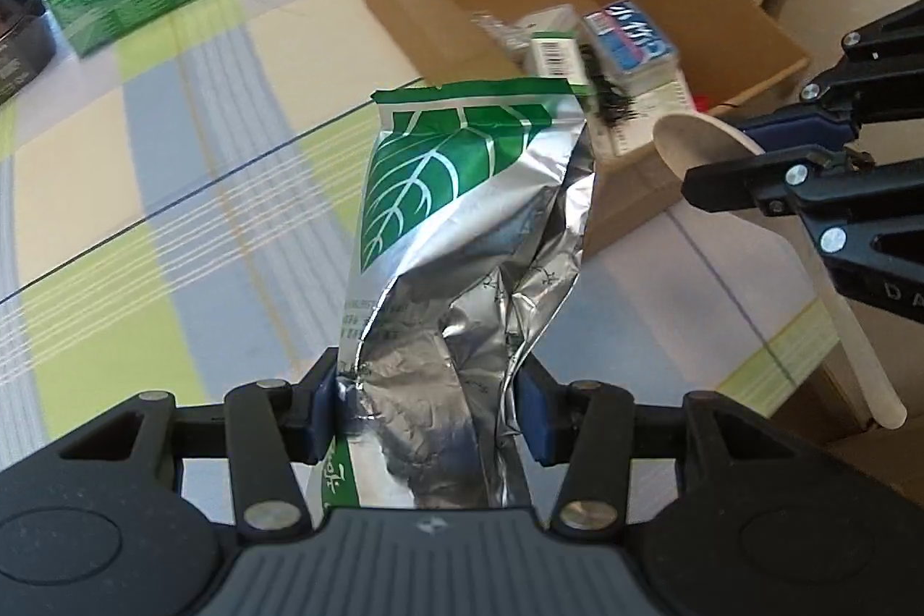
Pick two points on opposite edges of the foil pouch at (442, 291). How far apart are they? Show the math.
Real size ≈ 4.9 cm
Endpoints: (350, 279), (558, 308)
Apparent size = √((558 - 350)² + (308 - 279)²) = 210 px
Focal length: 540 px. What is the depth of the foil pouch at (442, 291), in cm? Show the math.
Distance = focal length · real size / apparent size = 540 · 4.9 / 210 = 12.6 cm
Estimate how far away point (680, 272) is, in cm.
37.3
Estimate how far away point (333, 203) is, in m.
0.413
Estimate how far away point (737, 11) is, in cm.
34.1
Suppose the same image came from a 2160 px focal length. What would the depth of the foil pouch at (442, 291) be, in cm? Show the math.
Distance = focal length · real size / apparent size = 2160 · 4.9 / 210 = 50.4 cm
